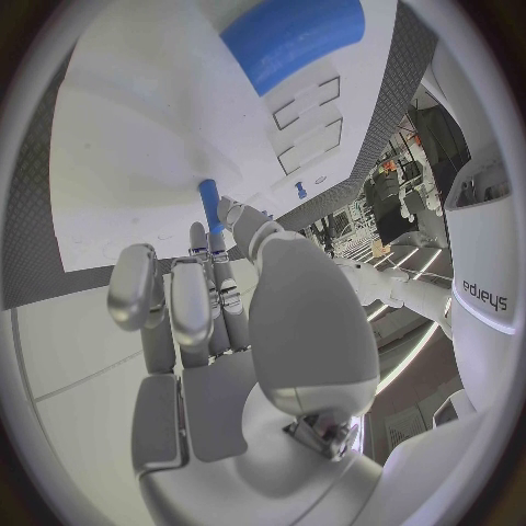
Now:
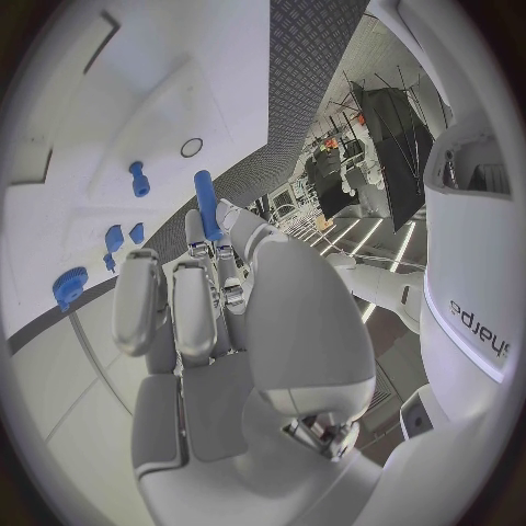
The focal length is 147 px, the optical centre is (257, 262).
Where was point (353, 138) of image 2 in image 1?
[411, 160]
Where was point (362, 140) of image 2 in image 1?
[420, 162]
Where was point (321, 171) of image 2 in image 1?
[379, 194]
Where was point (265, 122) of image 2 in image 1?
[356, 152]
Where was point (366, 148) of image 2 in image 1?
[424, 170]
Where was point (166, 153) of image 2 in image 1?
[306, 163]
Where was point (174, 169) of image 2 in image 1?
[302, 175]
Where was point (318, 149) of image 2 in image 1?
[377, 171]
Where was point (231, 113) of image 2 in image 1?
[343, 146]
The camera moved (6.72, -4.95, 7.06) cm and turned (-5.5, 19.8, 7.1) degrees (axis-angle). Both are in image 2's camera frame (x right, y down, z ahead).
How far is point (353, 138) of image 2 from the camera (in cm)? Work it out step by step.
Match in image 1: (411, 160)
Lens distortion: too large to triangulate
Depth by eye ≈ 139.4 cm
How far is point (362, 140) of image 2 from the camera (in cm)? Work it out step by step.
Match in image 1: (420, 162)
Lens distortion: too large to triangulate
Depth by eye ≈ 145.3 cm
